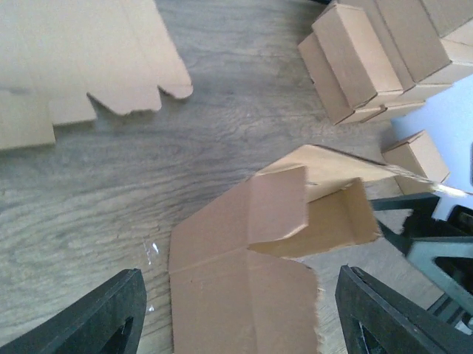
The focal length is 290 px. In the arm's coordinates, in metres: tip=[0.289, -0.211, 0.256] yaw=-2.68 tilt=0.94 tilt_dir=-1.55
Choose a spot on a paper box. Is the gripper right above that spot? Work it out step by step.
Paper box: pixel (244, 298)
Spot straight below the gripper: (119, 293)
Gap right in the image ≈ 0.048 m
Gap up in the image ≈ -0.004 m
Image right, in the arm's axes = (cos(yaw), sin(yaw)) = (cos(-2.68), sin(-2.68)) = (-0.895, -0.445)
Image up, in the arm's axes = (-sin(yaw), cos(yaw)) = (0.445, -0.895)
Move = gap right * image right + gap up * image up = 0.048 * (-0.895, -0.445) + (-0.004) * (0.445, -0.895) = (-0.045, -0.018) m
New position = tip + move = (0.289, -0.211) + (-0.045, -0.018) = (0.244, -0.229) m
Length of the move = sqrt((-0.045)^2 + (-0.018)^2) = 0.048 m
Lined up (within 0.02 m)? 0.048 >= 0.02, so no
